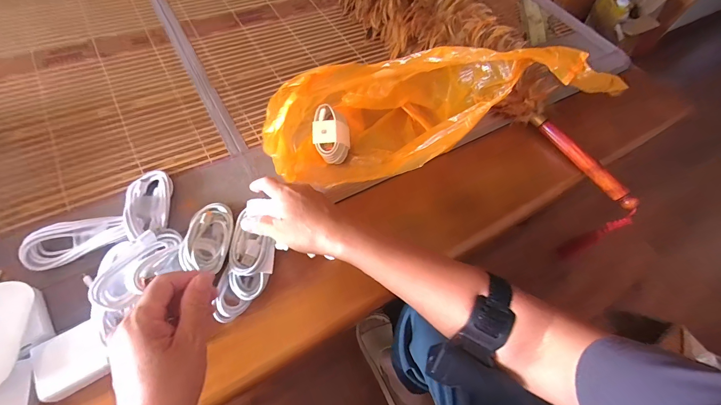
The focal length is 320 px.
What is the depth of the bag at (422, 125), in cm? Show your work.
Edge pixels: (262, 146), (628, 86)
True span ≈ 51.8 cm
Apparent span = √((628 - 262)² + (146 - 86)²) = 371 px
Distance = focal length × true span / apparent span = 320 × 51.8 / 371 = 44.7 cm
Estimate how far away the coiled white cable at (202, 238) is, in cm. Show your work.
Edge pixels: (221, 203), (197, 271)
True span ≈ 8.5 cm
Apparent span = √((221 - 197)² + (271 - 203)²) = 72 px
Distance = focal length × true span / apparent span = 320 × 8.5 / 72 = 37.8 cm
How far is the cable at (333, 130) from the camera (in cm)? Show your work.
Edge pixels: (328, 104), (331, 164)
True span ≈ 9.2 cm
Apparent span = √((331 - 328)² + (164 - 104)²) = 60 px
Distance = focal length × true span / apparent span = 320 × 9.2 / 60 = 49.1 cm
